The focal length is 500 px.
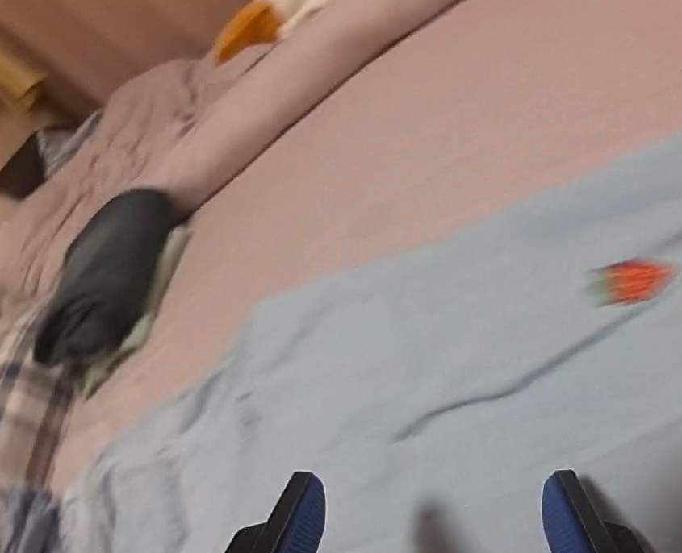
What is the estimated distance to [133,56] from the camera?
121.0 cm

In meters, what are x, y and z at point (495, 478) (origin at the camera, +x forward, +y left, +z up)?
(0.108, -0.036, -0.048)

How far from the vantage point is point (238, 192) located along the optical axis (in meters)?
0.49

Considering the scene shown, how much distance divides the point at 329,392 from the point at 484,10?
0.32 meters

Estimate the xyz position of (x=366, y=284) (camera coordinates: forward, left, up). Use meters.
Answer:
(0.202, -0.010, -0.003)

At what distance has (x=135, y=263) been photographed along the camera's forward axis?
0.48 m

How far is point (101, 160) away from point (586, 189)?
3.287ft

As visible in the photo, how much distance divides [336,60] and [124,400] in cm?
36.6

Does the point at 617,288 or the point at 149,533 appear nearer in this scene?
the point at 617,288

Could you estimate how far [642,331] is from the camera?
3.93 inches

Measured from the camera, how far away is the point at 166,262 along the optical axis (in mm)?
516

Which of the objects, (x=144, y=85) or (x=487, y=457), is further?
(x=144, y=85)

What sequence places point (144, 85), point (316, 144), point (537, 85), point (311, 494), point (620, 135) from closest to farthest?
point (311, 494) < point (620, 135) < point (537, 85) < point (316, 144) < point (144, 85)

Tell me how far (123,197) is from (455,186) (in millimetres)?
469

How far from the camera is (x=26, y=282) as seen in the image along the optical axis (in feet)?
2.49

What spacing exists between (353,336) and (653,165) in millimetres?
122

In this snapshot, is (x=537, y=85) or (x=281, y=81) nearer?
(x=537, y=85)

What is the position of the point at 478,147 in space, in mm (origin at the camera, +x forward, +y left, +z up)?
(210, -58, 58)

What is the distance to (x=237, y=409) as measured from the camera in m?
0.22

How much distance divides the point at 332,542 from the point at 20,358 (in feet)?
2.10

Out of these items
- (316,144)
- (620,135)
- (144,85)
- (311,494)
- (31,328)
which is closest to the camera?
(311,494)

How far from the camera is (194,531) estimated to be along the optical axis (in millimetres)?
197

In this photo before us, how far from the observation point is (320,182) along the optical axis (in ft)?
1.16
